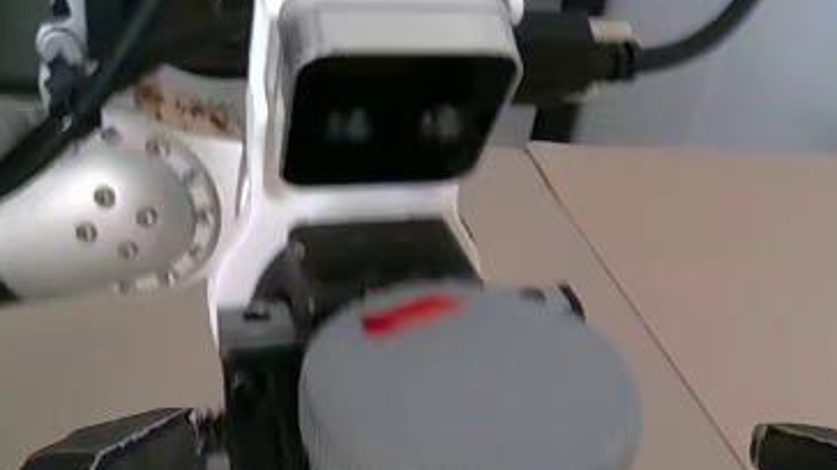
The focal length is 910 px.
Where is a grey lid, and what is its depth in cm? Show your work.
Location: (480, 415)
Edge pixels: (300, 410), (639, 410)
Span in pixels = 639 − 300 = 339 px
True span ≈ 4.6 cm
Distance from the camera = focal length × true span / span in pixels = 910 × 4.6 / 339 = 12.3 cm
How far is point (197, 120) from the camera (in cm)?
24.8
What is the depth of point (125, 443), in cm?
8.1
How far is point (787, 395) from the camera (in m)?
0.52
